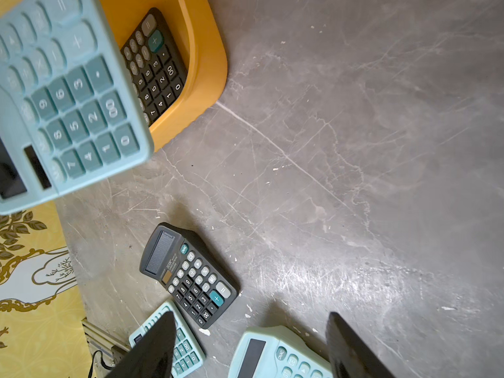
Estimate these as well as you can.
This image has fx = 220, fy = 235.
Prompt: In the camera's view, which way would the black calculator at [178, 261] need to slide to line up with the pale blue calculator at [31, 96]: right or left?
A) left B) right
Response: A) left

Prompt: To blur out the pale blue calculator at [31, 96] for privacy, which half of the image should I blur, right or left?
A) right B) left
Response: B) left

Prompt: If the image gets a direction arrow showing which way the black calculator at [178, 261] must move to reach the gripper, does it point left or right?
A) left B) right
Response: B) right

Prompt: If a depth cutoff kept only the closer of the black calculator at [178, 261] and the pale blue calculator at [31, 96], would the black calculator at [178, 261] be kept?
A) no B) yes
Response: A) no

